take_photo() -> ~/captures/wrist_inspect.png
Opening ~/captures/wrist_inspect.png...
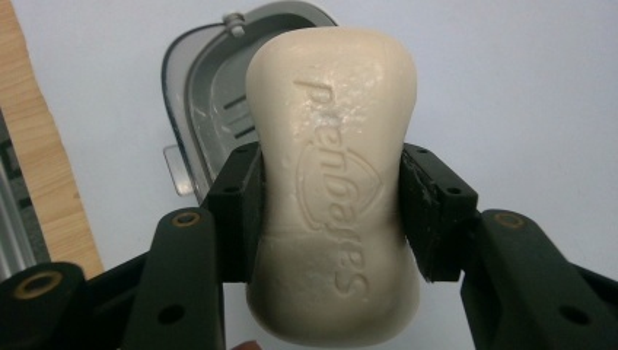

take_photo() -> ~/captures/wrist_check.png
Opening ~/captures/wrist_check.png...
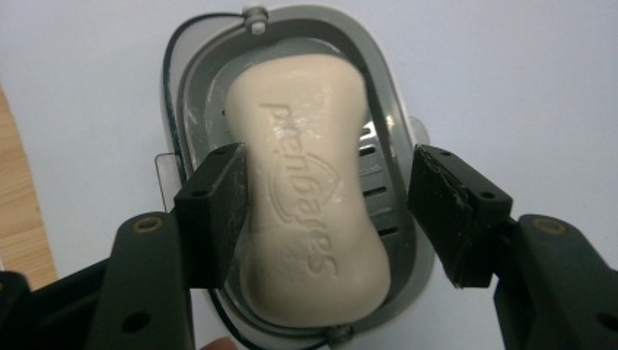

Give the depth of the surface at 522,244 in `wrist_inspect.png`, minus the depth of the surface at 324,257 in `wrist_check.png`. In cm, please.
-3.0cm.
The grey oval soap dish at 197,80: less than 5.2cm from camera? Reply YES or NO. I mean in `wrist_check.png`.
NO.
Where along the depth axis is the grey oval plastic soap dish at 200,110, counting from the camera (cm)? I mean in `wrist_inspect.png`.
15.5cm.
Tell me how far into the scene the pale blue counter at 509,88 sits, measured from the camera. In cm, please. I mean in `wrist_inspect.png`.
18.4cm.
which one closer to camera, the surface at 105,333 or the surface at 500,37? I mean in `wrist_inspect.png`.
The surface at 105,333.
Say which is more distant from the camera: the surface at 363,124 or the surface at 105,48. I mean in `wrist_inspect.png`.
The surface at 105,48.
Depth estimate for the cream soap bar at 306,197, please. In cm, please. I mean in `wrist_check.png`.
9.7cm.
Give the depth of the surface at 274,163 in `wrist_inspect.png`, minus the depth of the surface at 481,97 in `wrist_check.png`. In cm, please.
-7.8cm.
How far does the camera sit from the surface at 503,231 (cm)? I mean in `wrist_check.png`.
7.4cm.
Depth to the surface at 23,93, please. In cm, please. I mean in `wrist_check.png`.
16.7cm.
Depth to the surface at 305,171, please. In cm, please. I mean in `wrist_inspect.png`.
8.4cm.
